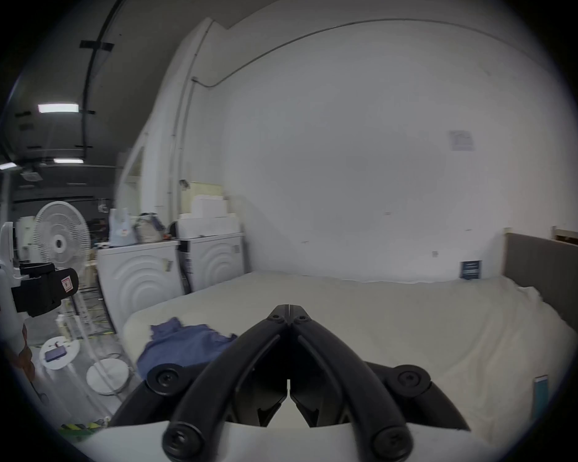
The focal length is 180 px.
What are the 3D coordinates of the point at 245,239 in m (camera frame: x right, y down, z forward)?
(-0.450, 0.089, 1.763)

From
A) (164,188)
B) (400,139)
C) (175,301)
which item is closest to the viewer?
(175,301)

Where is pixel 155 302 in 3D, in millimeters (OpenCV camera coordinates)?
(-850, 455, 851)

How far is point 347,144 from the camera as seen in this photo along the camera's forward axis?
1176 mm

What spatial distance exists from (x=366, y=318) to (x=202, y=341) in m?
0.645

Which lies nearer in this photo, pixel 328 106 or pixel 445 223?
pixel 445 223

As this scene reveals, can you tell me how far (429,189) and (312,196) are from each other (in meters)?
0.871

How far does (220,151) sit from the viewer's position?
1903mm

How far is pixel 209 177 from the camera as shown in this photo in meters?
2.036

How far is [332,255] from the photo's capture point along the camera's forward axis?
1296mm

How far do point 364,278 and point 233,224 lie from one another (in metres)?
1.212

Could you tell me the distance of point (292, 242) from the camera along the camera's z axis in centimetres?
147.4

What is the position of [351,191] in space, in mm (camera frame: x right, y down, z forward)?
(451, -283, 1193)

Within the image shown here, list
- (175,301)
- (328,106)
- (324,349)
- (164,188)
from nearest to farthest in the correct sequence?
1. (324,349)
2. (175,301)
3. (328,106)
4. (164,188)

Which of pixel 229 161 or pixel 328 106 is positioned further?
pixel 229 161

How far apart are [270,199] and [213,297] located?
967 mm

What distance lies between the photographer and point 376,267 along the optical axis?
1124 mm

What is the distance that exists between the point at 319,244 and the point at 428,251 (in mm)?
815

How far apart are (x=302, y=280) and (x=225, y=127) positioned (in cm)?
197.3

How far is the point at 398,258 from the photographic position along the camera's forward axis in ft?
3.424

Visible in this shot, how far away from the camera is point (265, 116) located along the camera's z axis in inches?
60.54

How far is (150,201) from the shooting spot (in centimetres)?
168.9

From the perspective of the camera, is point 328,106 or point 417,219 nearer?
point 417,219
